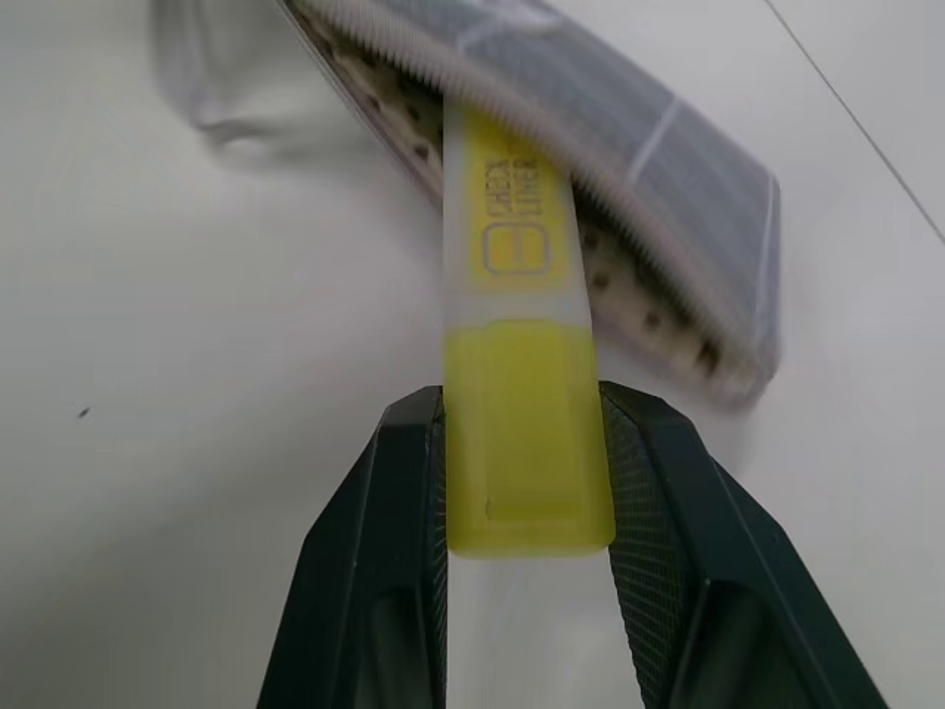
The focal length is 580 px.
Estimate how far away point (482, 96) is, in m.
0.110
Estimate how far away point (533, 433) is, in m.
0.086
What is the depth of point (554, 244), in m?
0.104
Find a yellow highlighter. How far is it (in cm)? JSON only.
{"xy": [524, 442], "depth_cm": 8.6}
